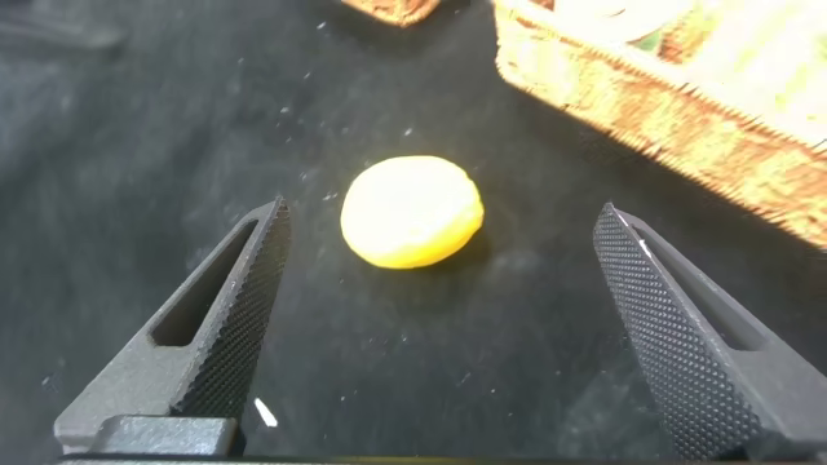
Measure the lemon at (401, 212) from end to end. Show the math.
Physical span ~ 8.5 cm
Edges: (340, 218), (484, 206)
Span in pixels = sqrt((484 - 340)**2 + (218 - 206)**2) = 144 px
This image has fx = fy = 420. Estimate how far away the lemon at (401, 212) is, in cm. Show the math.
Distance = focal length * physical span / span in pixels = 420 * 8.5 / 144 = 24.8 cm
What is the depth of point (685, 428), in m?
0.084
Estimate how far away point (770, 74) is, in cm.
24.0
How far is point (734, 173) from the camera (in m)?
0.210
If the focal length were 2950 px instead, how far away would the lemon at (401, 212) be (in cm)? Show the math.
Distance = focal length * physical span / span in pixels = 2950 * 8.5 / 144 = 174.1 cm
